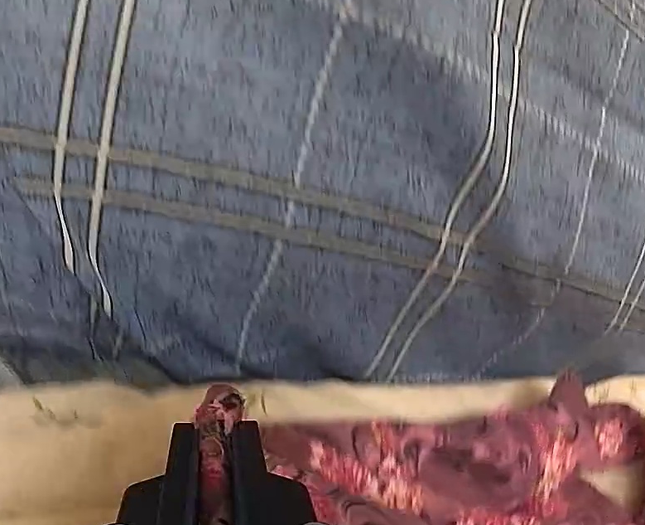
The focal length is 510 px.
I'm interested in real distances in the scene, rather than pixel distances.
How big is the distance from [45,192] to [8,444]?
0.276 feet

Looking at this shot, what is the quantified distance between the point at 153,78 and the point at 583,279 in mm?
214

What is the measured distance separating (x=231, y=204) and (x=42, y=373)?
0.100 metres

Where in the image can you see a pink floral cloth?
(498, 511)

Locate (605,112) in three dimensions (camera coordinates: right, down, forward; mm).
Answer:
(133, -68, 203)

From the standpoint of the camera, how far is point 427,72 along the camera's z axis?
0.171 metres

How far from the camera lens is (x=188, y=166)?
15.8cm

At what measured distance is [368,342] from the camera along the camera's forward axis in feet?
0.693

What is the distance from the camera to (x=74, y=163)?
0.146 meters

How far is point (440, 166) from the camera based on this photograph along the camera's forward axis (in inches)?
7.35

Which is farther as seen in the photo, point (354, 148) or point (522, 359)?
point (522, 359)

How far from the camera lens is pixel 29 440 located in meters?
0.139

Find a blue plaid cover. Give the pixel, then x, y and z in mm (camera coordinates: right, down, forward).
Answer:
(208, 71), at (-33, -59, 147)

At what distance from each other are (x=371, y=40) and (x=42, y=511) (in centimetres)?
18.7

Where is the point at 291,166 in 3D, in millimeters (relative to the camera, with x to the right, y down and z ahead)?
(-10, -32, 169)

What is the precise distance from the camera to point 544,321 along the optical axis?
9.34 inches

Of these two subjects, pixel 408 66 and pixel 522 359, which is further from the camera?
pixel 522 359

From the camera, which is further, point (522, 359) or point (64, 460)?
point (522, 359)

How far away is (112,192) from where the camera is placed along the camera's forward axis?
0.154 m
